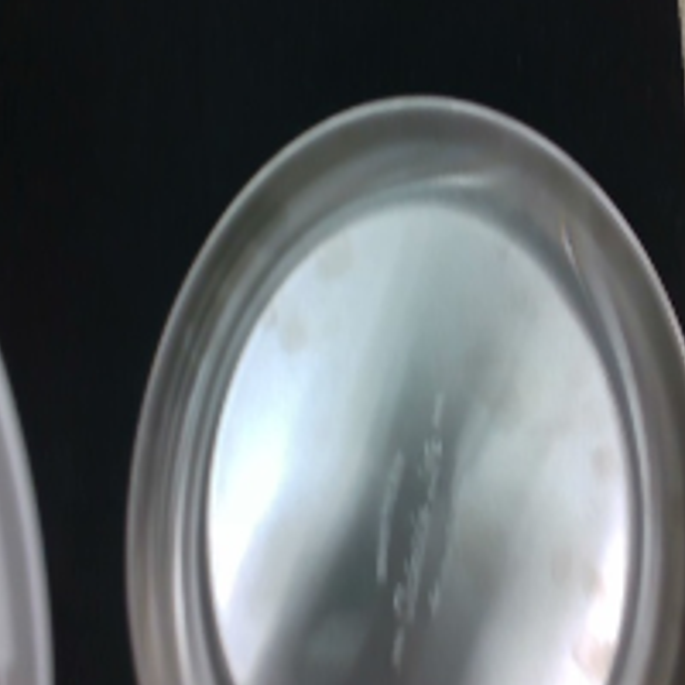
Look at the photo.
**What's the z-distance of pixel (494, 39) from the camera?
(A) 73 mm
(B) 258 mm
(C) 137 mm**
B

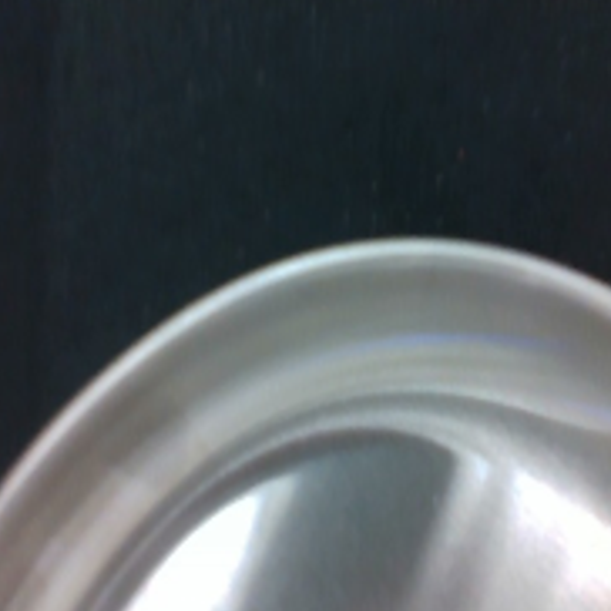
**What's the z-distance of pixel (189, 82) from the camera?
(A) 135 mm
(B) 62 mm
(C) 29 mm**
A

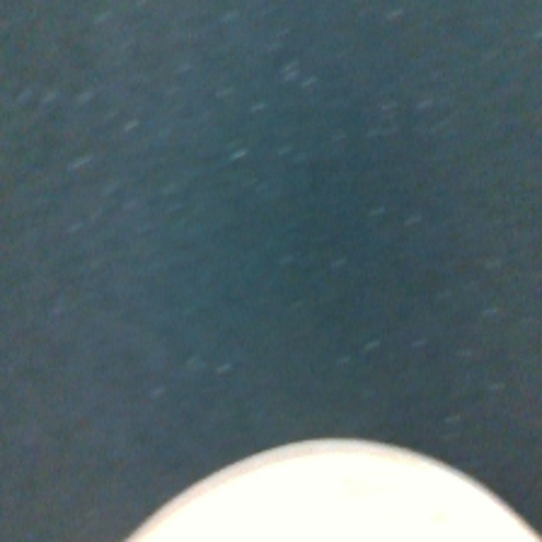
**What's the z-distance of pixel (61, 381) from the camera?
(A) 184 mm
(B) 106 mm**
B

